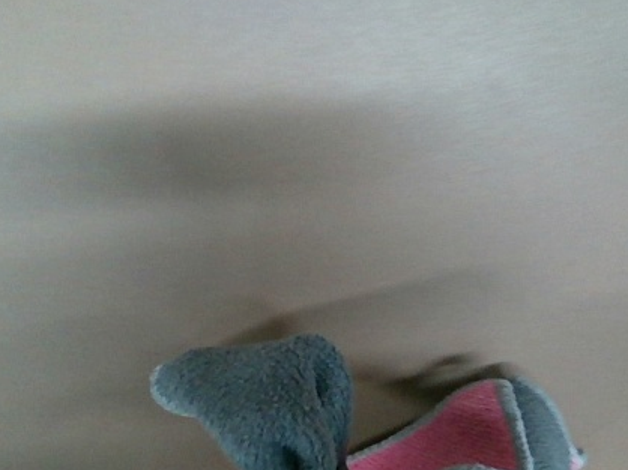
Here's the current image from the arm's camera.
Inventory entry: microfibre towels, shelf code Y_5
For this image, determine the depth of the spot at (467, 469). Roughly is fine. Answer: 16 cm
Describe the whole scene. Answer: A plain, pale greyish-beige surface with soft shadows fills most of the view. At the bottom edge there is fuzzy grey fabric on the left and pink fabric with grey edging on the right.
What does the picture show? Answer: Grey and pink fuzzy fabric sits at the bottom of the view against a plain, pale surface.
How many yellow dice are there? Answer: None are visible.
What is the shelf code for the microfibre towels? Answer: The shelf code is Y_5.
